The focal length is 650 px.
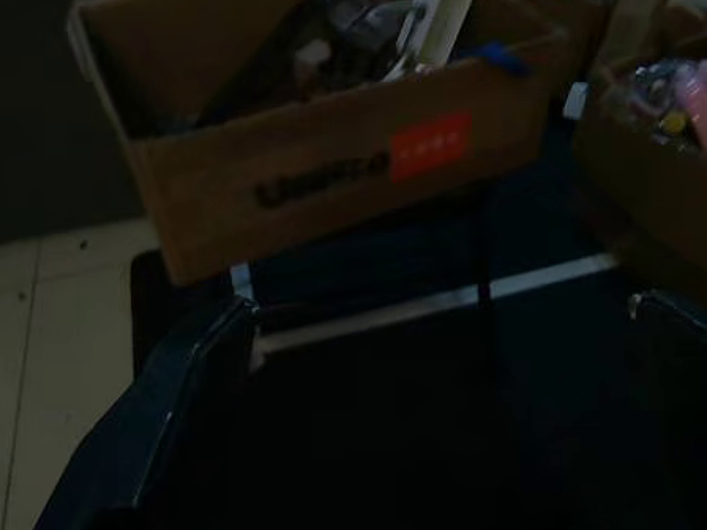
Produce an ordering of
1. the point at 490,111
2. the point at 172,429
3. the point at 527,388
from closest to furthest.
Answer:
the point at 172,429 → the point at 490,111 → the point at 527,388

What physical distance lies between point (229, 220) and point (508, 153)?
326mm

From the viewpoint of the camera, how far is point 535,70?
651 millimetres

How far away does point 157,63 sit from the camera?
78.7 cm

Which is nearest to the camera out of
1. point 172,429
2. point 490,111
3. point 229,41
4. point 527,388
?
point 172,429

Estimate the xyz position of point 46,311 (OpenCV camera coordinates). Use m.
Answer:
(-0.539, 0.081, 1.187)

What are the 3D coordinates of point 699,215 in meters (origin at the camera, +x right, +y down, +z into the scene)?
(0.501, -0.071, 0.895)

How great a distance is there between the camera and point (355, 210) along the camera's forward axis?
0.690 m

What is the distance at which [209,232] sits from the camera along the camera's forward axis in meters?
0.625

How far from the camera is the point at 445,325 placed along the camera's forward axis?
3.486 ft

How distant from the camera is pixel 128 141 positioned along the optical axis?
0.539m

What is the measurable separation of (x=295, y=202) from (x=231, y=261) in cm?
9.0

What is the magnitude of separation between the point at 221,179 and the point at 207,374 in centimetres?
51.8

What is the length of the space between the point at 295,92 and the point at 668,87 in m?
0.531

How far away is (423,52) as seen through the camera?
0.779 meters

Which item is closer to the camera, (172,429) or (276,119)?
(172,429)

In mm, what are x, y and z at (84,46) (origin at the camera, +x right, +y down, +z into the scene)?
(-274, -224, 671)

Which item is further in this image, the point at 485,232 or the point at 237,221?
the point at 485,232

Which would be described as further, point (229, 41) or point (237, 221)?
point (229, 41)

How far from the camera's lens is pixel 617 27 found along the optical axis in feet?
4.110

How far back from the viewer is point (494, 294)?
3.625ft

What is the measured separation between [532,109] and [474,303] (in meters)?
0.462

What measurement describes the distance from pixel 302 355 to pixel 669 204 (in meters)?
0.614
